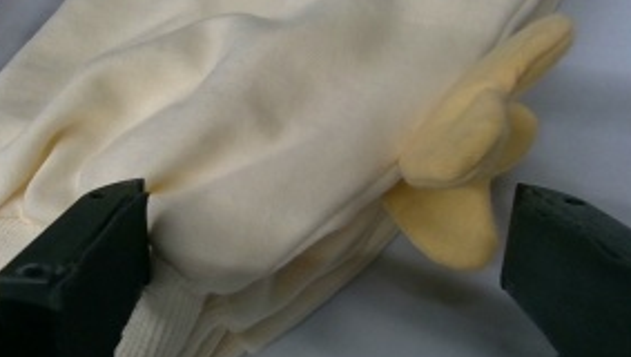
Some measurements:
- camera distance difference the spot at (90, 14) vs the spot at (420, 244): 1.8 in.
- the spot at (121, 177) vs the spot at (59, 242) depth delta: 1.6 in.
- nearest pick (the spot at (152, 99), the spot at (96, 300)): The spot at (96, 300).
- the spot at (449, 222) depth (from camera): 4.7 in.
